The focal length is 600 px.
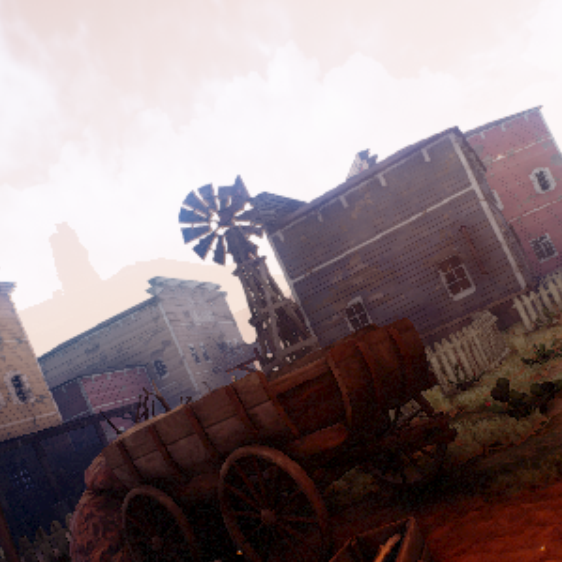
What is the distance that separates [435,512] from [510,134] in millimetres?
38488

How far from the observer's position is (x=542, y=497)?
3952mm

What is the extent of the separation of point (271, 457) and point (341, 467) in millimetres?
1001

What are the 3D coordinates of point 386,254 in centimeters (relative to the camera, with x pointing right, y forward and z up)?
(401, 2228, 90)

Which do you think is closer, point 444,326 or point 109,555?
point 109,555

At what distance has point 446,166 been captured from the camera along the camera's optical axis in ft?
69.9

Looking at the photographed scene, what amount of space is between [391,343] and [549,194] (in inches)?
1481

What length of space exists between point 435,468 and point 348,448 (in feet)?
3.12

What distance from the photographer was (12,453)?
27073 millimetres

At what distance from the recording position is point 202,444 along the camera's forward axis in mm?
5212

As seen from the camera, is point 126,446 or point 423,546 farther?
point 126,446

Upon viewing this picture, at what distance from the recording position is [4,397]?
2833 cm

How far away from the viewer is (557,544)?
3.15m

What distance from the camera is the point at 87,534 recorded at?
23.2 feet

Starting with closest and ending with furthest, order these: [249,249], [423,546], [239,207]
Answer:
[423,546], [239,207], [249,249]

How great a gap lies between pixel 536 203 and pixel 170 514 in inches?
1466

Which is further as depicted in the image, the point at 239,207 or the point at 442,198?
the point at 442,198

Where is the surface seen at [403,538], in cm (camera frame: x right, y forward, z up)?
(72, 333, -150)

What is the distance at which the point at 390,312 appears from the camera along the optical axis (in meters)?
22.3

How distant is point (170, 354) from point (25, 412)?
16.5 m

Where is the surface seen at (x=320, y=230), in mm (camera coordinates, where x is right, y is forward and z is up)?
(1623, 23367, 1862)

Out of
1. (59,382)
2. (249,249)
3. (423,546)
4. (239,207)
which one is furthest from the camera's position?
(59,382)

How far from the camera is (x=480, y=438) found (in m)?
5.90
